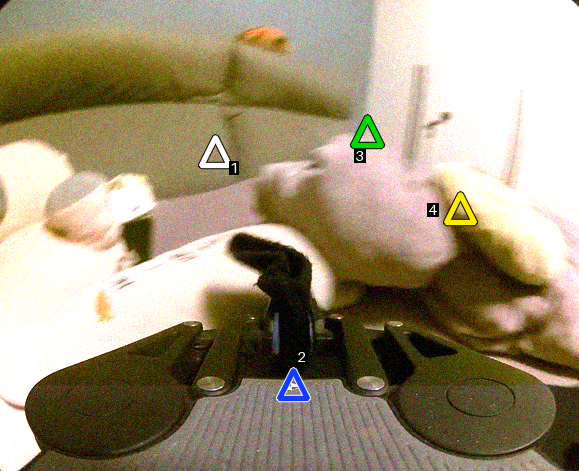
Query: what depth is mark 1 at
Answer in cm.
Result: ~79.6 cm
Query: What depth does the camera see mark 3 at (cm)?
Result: ~204.1 cm
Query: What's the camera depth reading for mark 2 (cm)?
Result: ~6.2 cm
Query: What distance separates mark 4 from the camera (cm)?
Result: ~30.8 cm
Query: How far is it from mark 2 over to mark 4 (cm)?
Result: ~34.4 cm
